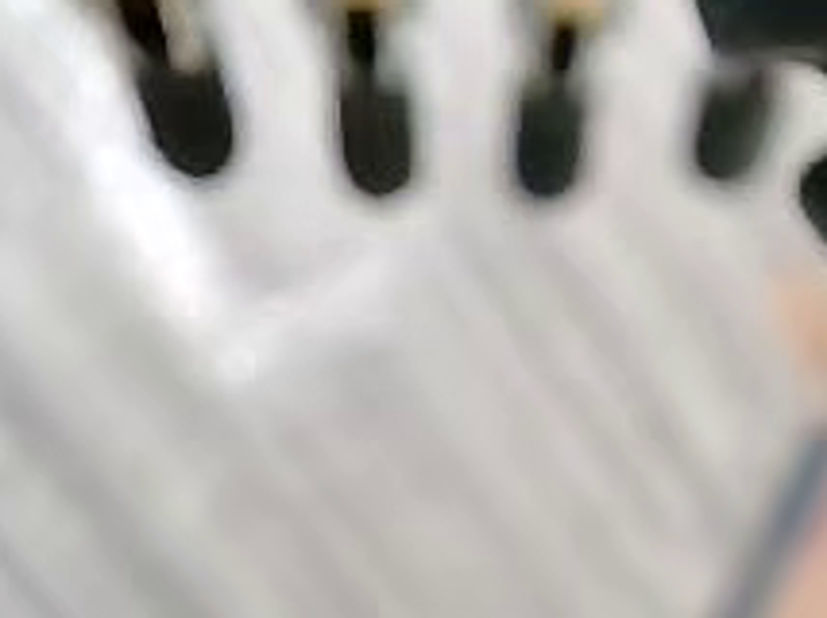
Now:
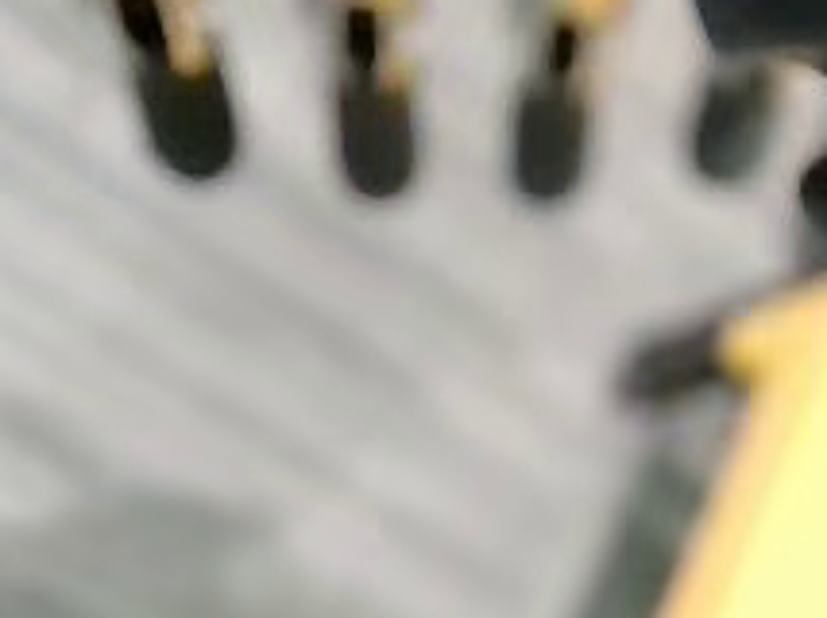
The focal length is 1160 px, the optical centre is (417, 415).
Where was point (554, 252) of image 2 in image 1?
out of view
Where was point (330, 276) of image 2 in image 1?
out of view
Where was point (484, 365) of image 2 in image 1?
out of view
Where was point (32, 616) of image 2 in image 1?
out of view
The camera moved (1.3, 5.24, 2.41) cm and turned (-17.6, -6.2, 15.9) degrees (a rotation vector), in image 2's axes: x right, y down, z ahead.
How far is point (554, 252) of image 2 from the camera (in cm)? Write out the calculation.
In image 1: out of view, so can't triangulate
Depth: about 69.3 cm
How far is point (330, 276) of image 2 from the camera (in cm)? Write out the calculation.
In image 1: out of view, so can't triangulate
Depth: about 62.5 cm
